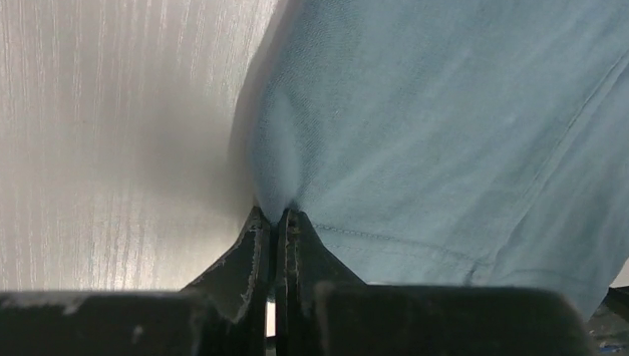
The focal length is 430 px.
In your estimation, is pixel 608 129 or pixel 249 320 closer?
pixel 249 320

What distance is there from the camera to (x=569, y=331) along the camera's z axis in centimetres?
3.3

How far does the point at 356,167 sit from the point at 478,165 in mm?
60

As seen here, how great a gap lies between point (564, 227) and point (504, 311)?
23.8 cm

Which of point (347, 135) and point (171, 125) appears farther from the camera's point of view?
point (347, 135)

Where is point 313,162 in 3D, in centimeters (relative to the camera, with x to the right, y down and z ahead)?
(-0.1, -0.5, 14.6)

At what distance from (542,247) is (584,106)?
0.276 feet

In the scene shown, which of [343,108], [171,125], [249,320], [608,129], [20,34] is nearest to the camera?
[249,320]

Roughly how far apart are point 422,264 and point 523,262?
0.074 meters

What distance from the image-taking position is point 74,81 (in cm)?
10.2

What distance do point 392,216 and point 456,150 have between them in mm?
36

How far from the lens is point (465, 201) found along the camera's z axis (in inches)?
7.62

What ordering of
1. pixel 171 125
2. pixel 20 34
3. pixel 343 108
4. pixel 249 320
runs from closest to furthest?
pixel 249 320 < pixel 20 34 < pixel 171 125 < pixel 343 108

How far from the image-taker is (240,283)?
3.22 inches

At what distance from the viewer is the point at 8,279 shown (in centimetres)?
12.3

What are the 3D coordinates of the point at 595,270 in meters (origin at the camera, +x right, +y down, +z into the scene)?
(0.166, 0.055, 0.268)

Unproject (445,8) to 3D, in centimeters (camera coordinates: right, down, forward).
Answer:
(4.1, -5.3, 13.6)

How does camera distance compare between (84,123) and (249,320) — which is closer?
(249,320)

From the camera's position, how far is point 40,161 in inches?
4.28

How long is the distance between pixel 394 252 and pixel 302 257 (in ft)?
0.336

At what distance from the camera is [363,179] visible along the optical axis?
6.29 inches

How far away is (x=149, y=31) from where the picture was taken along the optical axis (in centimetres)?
10.2

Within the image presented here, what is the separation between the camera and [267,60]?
0.119 meters
